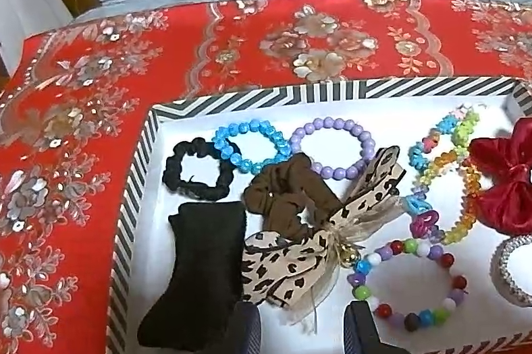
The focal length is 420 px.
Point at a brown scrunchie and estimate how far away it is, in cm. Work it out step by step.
Pixel: (287, 193)
Endpoints: (263, 221), (320, 176)
Size in the image = sqrt((320 - 263)^2 + (221 - 176)^2) = 73 px
Real size ≈ 4.9 cm
Distance from the camera = focal length * real size / size in the image = 420 * 4.9 / 73 = 28.2 cm
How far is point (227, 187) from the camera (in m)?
0.31
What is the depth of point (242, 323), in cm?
11.1
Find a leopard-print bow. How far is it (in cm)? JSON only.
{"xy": [304, 251], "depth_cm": 24.7}
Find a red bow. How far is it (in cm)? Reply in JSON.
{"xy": [516, 183], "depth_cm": 27.9}
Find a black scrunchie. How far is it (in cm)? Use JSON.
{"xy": [196, 177], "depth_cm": 32.3}
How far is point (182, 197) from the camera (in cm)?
31.0
